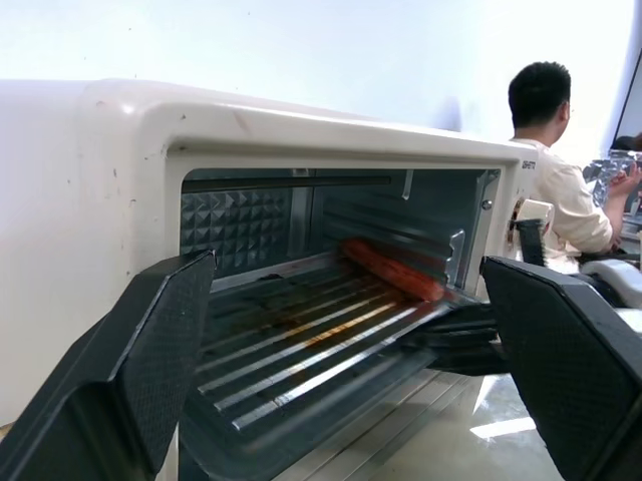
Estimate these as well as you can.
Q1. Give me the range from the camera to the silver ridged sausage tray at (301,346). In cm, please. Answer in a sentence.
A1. The camera depth at the silver ridged sausage tray at (301,346) is 26.1 centimetres.

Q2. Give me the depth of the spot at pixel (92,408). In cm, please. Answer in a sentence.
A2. The distance between the camera and the spot at pixel (92,408) comes out to 5.7 centimetres.

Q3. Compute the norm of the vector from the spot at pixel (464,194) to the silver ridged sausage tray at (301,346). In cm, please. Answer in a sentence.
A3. The estimated distance from the silver ridged sausage tray at (301,346) to the spot at pixel (464,194) is 18.8 centimetres.

